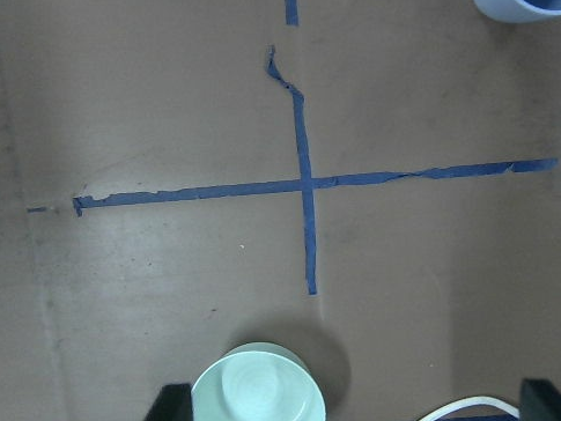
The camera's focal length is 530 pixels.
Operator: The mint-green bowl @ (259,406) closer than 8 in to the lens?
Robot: no
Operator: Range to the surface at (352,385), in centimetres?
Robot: approx. 50.0 cm
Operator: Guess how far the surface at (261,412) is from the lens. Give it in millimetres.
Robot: approx. 507 mm
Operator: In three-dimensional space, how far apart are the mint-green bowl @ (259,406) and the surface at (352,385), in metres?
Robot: approx. 0.089 m
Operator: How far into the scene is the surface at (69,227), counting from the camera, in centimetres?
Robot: approx. 49.1 cm
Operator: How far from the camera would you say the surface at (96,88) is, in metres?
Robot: approx. 0.465 m
